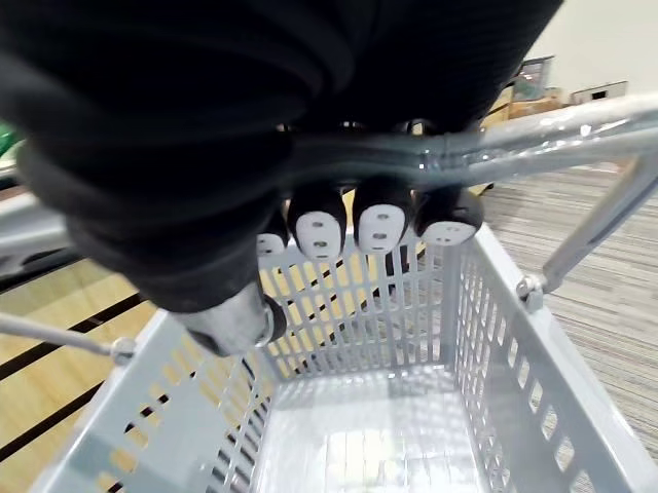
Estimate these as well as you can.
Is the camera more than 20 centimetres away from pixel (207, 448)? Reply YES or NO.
YES
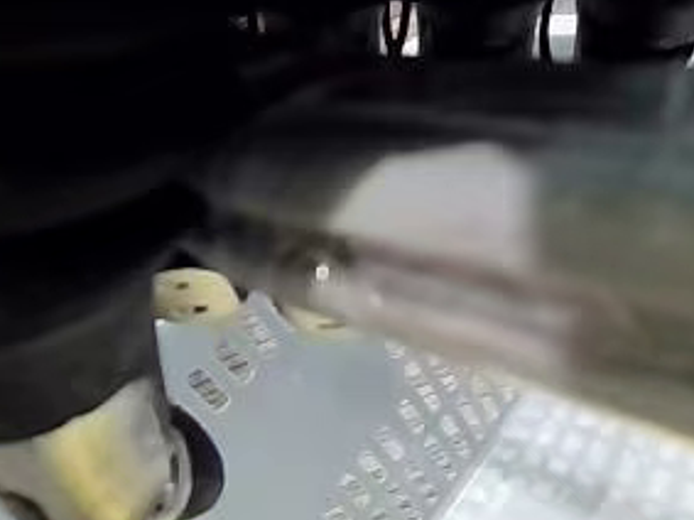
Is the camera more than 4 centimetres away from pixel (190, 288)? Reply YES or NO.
YES
